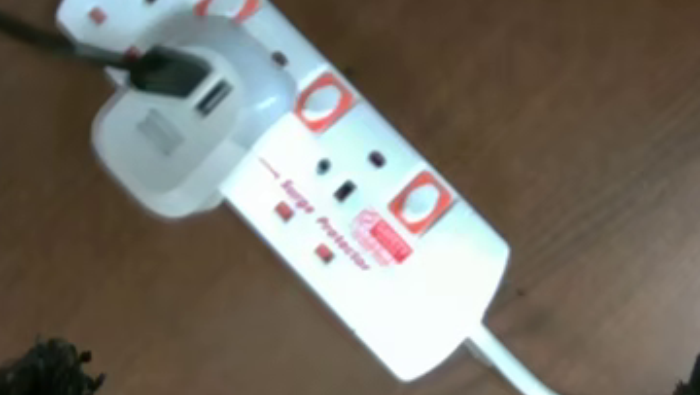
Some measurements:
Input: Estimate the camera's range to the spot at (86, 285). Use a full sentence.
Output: The spot at (86, 285) has a depth from the camera of 285mm.
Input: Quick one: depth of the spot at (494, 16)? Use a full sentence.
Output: The spot at (494, 16) sits 260mm from the camera.
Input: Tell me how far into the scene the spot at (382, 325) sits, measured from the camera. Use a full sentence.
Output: The image puts the spot at (382, 325) at a depth of 243mm.
